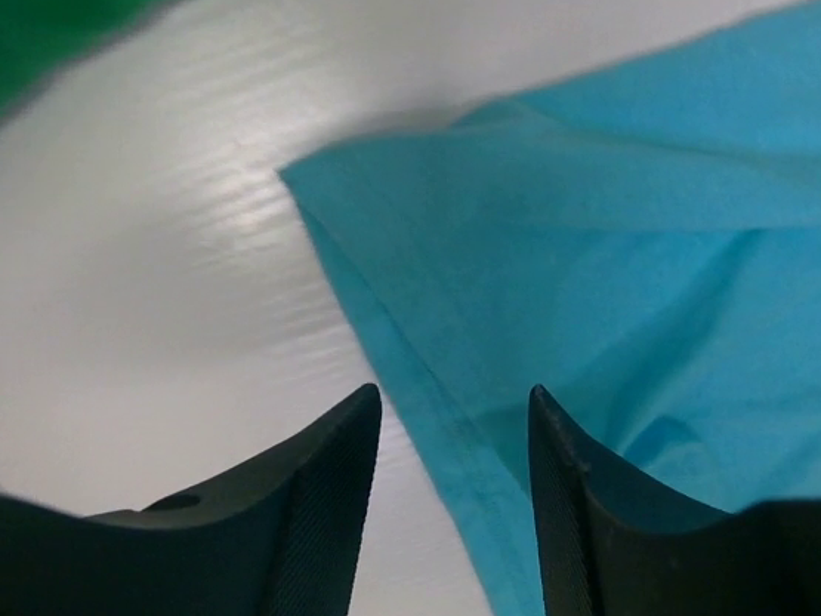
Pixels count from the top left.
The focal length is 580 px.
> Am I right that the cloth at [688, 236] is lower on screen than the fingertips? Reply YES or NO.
NO.
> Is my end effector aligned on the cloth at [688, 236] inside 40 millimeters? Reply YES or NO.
NO.
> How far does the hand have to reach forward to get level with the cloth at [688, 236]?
Close to 6.2 centimeters.
